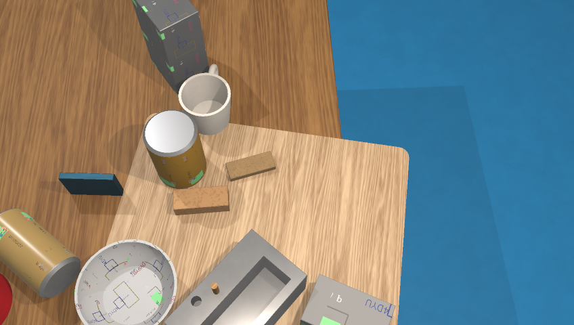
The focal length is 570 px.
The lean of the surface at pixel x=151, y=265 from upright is 41°.
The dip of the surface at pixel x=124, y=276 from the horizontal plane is 0°.
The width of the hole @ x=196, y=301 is 13 mm.
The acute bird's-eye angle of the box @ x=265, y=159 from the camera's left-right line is 18°.
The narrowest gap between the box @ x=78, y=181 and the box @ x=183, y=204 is 79 mm.
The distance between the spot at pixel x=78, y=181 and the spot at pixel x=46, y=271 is 136 mm.
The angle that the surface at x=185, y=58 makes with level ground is 90°.
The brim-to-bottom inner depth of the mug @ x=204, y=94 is 60 mm.
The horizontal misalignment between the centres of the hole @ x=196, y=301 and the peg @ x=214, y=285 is 27 mm.
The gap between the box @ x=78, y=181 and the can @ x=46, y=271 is 61 mm.
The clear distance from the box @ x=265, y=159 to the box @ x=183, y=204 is 16 mm.
